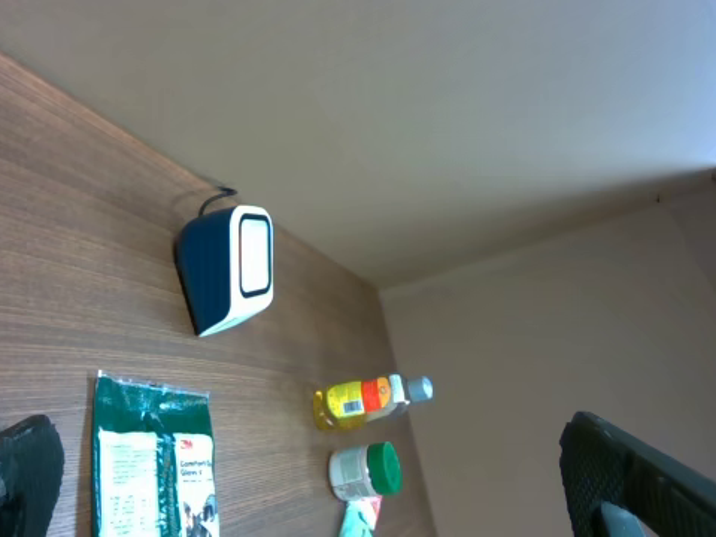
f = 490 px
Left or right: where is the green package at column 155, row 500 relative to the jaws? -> left
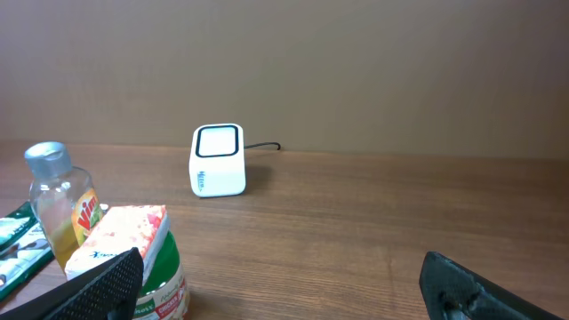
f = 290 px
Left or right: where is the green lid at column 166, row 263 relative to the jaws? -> left
